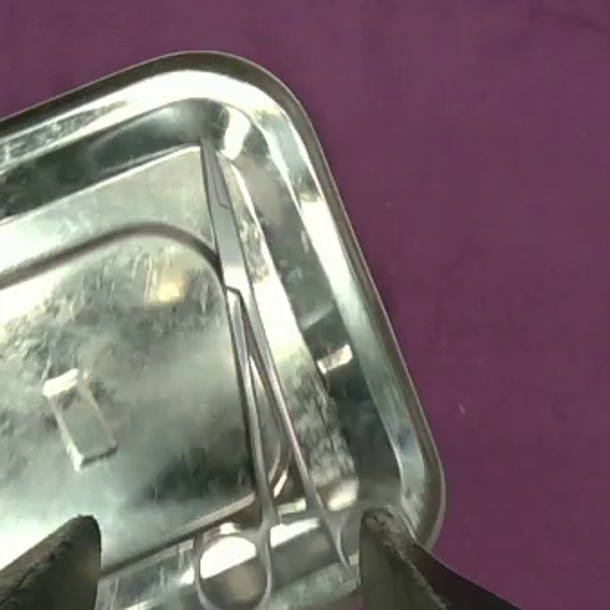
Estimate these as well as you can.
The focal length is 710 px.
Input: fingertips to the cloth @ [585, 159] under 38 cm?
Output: yes
